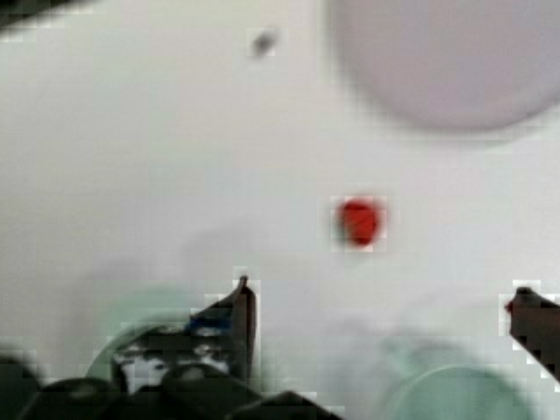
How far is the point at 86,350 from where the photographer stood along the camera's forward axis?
18.77 inches

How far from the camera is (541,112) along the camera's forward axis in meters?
0.485

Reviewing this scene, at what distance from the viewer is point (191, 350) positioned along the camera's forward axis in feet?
0.389

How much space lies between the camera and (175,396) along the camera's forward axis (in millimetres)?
97

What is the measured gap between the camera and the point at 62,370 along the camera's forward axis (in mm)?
477

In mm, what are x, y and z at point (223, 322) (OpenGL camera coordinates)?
(-14, -27, -131)

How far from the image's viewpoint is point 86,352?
0.477 metres

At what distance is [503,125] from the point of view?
0.482m

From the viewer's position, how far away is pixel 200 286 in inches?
18.91

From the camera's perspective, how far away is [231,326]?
127 millimetres

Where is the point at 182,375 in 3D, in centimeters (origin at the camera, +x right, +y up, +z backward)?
(-1.8, -3.1, -10.2)
